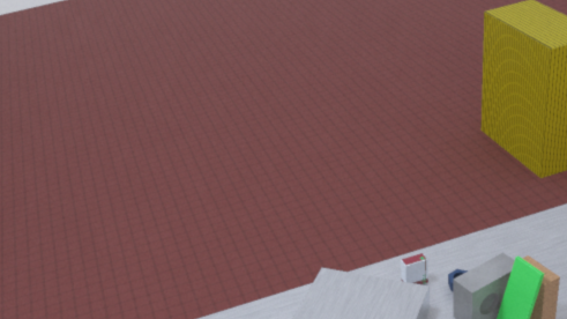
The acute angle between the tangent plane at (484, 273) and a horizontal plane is 0 deg.
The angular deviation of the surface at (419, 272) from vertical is 0 deg.
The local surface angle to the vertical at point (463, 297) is 0 deg.
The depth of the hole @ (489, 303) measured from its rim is 0.9 centimeters.
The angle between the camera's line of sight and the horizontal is 30 deg.
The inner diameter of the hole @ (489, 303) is 4.1 centimeters.
